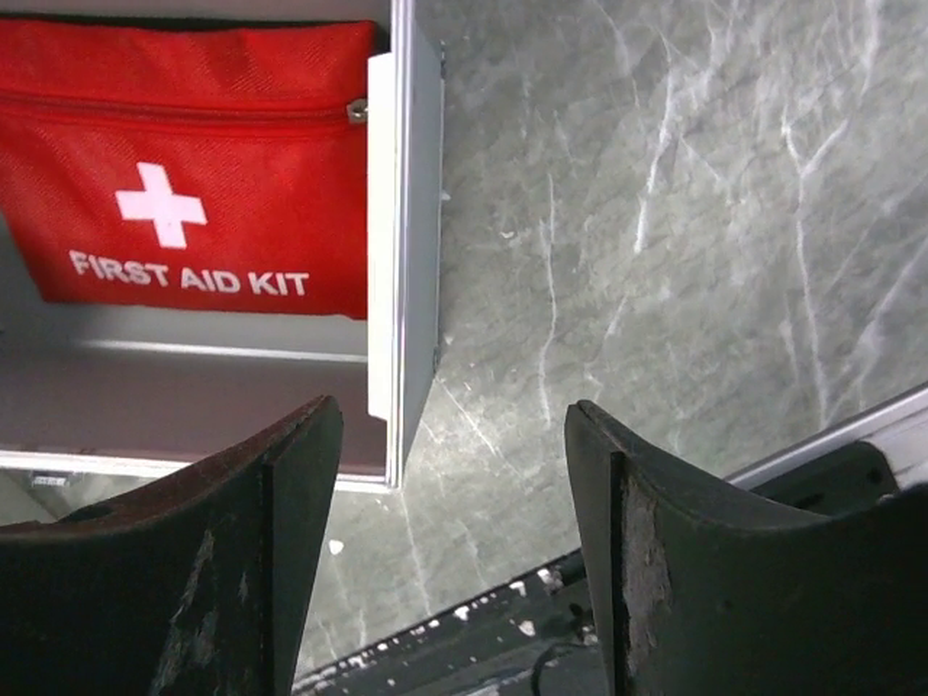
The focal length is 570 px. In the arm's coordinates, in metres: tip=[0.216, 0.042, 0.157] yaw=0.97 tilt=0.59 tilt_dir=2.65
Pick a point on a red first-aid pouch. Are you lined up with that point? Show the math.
Red first-aid pouch: pixel (184, 167)
Spot straight below the gripper: (491, 291)
Gap right in the picture ≈ -0.118 m
Gap up in the picture ≈ 0.061 m
Picture right, in the arm's axes = (cos(yaw), sin(yaw)) = (cos(0.97), sin(0.97)) = (0.565, 0.825)
Picture up, in the arm's axes = (-sin(yaw), cos(yaw)) = (-0.825, 0.565)
Move = gap right * picture right + gap up * picture up = -0.118 * (0.565, 0.825) + 0.061 * (-0.825, 0.565) = (-0.117, -0.063) m
New position = tip + move = (0.216, 0.042) + (-0.117, -0.063) = (0.099, -0.021) m
Length of the move = sqrt((-0.117)^2 + (-0.063)^2) = 0.133 m
Lined up (within 0.02 m)? 0.133 >= 0.02, so no
